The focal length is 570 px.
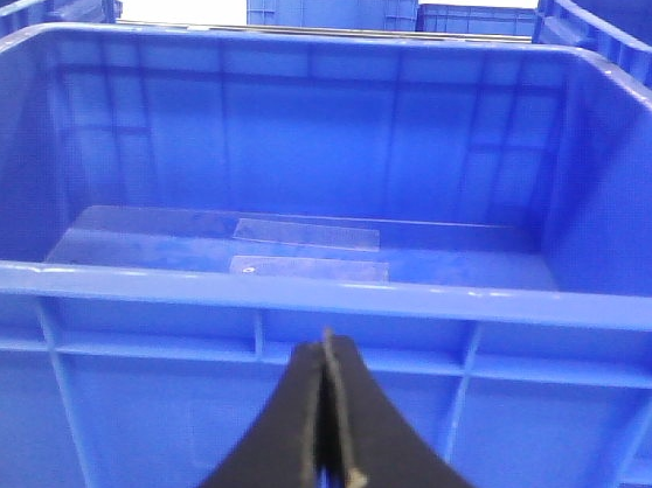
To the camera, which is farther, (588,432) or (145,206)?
(145,206)

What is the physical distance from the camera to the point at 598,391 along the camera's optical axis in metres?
0.20

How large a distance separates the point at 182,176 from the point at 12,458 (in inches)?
12.09

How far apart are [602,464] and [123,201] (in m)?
0.43

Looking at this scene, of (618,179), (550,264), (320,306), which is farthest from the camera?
(550,264)

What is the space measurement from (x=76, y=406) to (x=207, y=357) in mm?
58

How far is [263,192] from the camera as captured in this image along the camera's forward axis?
50.6 centimetres

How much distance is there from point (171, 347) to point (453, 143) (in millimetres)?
348

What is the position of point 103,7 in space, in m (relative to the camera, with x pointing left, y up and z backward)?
(0.268, 0.285, -0.684)

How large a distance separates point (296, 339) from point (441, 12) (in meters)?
1.72

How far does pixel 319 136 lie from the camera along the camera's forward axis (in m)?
0.48

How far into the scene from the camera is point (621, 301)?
18.1 cm

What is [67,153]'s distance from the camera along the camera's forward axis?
0.47 m

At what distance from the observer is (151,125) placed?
47.5cm

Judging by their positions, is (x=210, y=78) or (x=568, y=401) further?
(x=210, y=78)

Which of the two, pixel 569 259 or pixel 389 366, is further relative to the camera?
pixel 569 259

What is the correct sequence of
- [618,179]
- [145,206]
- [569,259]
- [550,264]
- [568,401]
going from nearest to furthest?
[568,401]
[618,179]
[569,259]
[550,264]
[145,206]

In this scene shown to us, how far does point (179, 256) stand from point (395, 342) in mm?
309

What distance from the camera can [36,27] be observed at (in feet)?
1.41

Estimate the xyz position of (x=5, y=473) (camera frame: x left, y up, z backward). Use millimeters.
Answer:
(129, -92, -234)

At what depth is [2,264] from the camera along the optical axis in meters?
0.18

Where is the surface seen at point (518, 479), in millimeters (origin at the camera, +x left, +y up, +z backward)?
(-75, -92, -231)

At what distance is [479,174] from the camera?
1.617 ft
